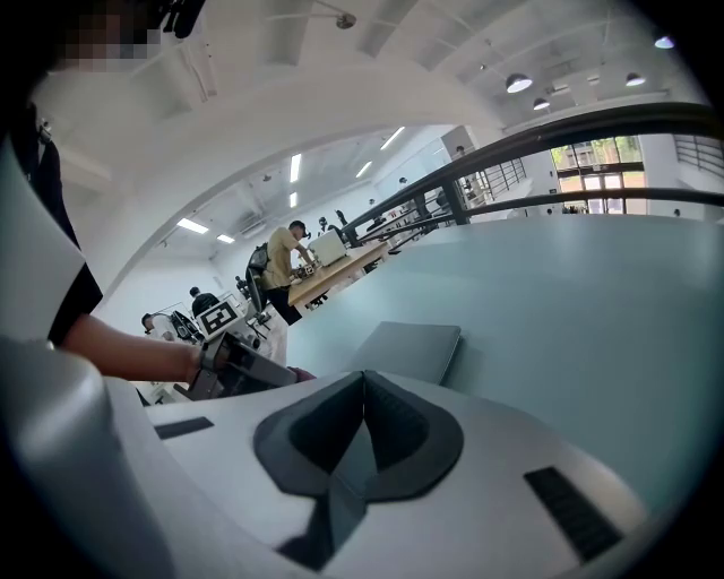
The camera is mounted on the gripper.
[INFO] nearest to cam (point (482, 387)|point (473, 141)): point (482, 387)
[INFO] point (352, 238) depth (from camera): 79.9 inches
[INFO] 3D dist point (473, 141) to point (362, 193): 153.4 inches
[INFO] point (384, 283) camera distance: 20.8 inches
